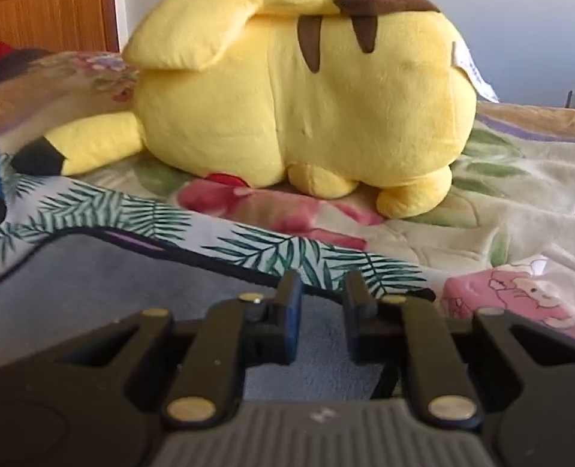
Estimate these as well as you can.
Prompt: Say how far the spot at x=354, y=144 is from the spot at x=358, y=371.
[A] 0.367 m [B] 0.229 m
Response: B

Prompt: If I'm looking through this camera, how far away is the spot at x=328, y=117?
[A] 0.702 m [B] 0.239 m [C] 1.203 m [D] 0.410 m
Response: D

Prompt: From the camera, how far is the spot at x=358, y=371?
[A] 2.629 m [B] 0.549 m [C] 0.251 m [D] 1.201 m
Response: C

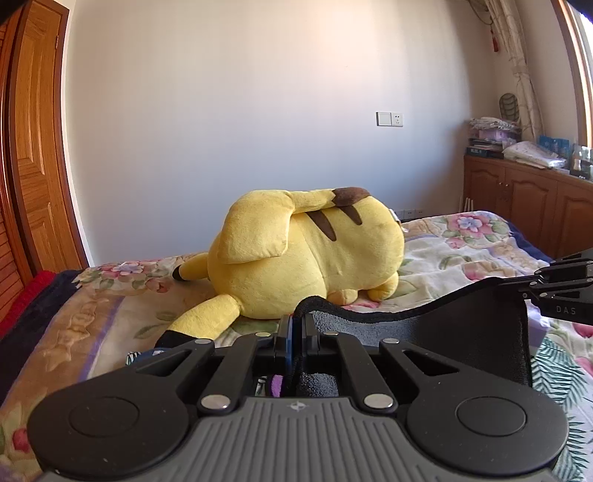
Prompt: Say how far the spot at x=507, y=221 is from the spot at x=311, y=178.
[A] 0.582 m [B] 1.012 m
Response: B

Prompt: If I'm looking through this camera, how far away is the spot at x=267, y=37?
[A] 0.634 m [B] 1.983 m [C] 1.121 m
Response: C

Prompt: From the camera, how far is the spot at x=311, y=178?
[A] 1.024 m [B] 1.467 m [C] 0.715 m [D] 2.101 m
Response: B

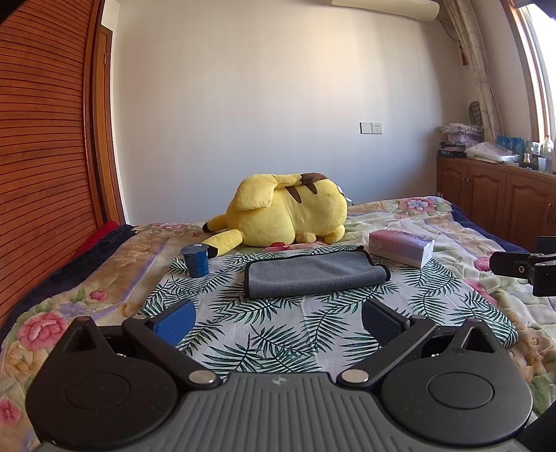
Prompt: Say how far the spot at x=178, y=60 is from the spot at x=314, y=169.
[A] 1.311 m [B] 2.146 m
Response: A

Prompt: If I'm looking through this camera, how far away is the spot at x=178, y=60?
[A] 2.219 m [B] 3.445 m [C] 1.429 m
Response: C

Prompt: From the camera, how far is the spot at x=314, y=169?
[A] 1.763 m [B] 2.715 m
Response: A

